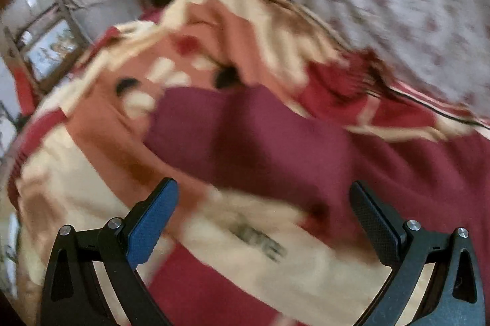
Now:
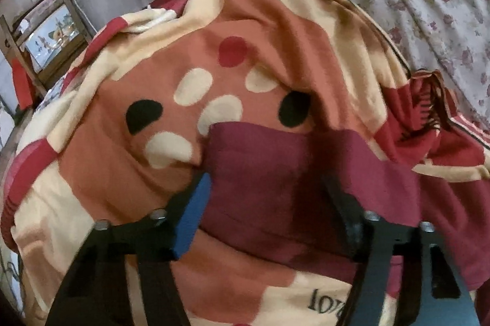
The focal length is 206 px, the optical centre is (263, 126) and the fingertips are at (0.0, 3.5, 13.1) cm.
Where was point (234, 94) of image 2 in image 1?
[186, 72]
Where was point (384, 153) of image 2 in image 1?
[306, 112]
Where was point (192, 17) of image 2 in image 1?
[164, 25]
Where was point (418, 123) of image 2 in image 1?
[348, 90]
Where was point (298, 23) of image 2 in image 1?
[235, 22]
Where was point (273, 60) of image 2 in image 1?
[212, 48]
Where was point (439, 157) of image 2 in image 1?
[376, 120]
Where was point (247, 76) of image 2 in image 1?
[195, 60]
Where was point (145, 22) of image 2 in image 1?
[131, 30]
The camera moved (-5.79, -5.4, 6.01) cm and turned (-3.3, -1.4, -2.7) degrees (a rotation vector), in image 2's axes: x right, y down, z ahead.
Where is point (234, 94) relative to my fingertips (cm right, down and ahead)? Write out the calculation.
Match in image 1: (186, 72)
Lens distortion: too large to triangulate
Estimated depth ≈ 15.9 cm
Right of the camera = (x − centre x) × depth ÷ focal length = (234 − 263) × 15.9 ÷ 206 = -2.2 cm
Down from the camera = (y − centre y) × depth ÷ focal length = (94 − 126) × 15.9 ÷ 206 = -2.5 cm
Offset = (right, down, depth) − fingertips = (-2.2, -2.5, 15.9) − (0.0, 3.5, 13.1) = (-2.2, -6.0, 2.8) cm
If I closed now, would that point be between the fingertips? no
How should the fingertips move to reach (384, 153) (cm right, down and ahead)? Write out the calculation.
Match in image 1: (306, 112)
Lens distortion: too large to triangulate
Estimated depth ≈ 16.9 cm
Right of the camera ≈ 11.4 cm
Down from the camera ≈ 2.6 cm
Offset = (right, down, depth) − fingertips = (11.4, 2.6, 16.9) − (0.0, 3.5, 13.1) = (11.4, -0.9, 3.8) cm
If I closed now, would that point be between the fingertips? no
